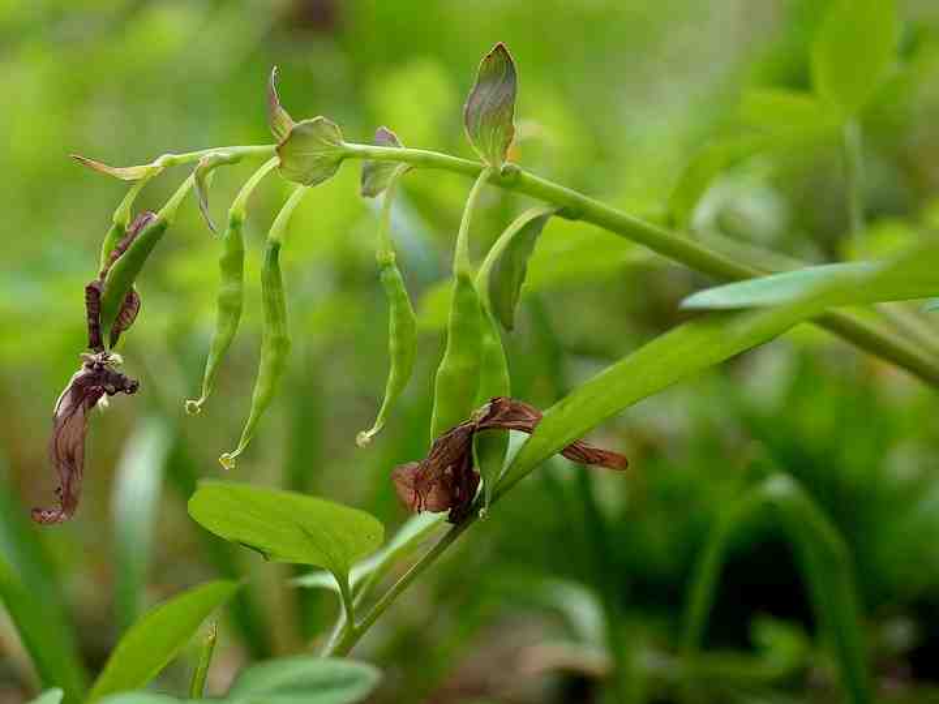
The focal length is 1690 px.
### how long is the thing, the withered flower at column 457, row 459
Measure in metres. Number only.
0.02

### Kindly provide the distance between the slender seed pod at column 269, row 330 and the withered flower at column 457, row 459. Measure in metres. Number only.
0.02

